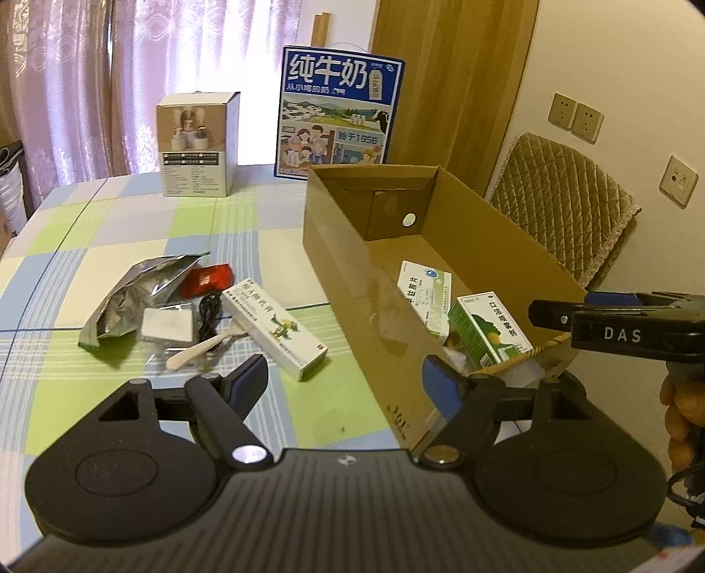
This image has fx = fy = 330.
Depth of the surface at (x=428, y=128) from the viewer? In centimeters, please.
Around 75.8 cm

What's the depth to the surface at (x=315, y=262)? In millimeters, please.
Around 421 mm

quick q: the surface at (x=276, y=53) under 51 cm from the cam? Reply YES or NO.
NO

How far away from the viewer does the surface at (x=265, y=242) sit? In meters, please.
Around 0.467 m

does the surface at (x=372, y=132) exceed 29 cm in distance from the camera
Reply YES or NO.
YES

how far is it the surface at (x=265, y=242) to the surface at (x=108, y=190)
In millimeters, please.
Around 397 mm

